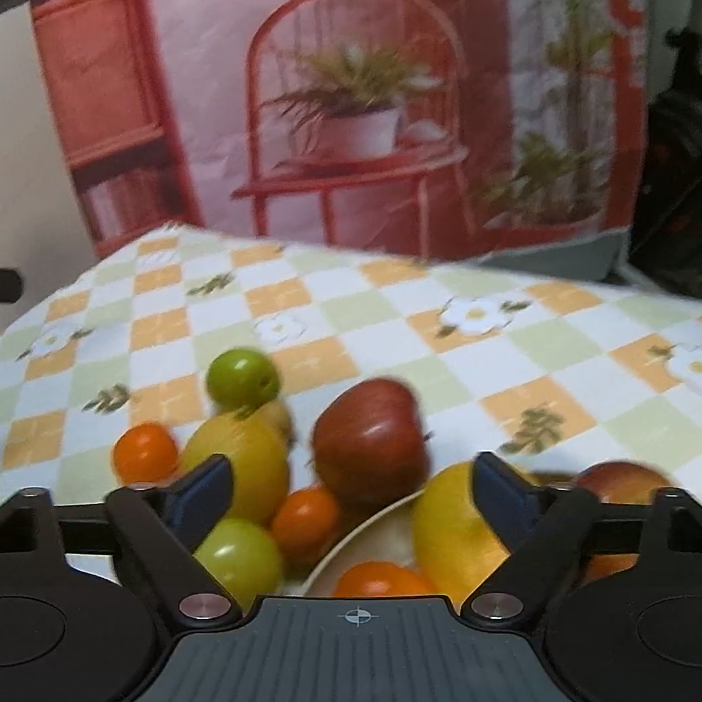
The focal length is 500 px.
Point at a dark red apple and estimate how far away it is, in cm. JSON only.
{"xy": [371, 437], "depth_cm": 21.6}
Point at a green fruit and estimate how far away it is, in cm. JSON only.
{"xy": [242, 377], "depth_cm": 28.9}
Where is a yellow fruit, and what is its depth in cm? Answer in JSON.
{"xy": [454, 525], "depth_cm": 17.6}
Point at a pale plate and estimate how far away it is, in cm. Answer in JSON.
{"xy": [375, 518], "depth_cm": 20.8}
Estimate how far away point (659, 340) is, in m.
0.325
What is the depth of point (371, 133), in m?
0.847
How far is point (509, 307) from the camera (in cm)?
38.6
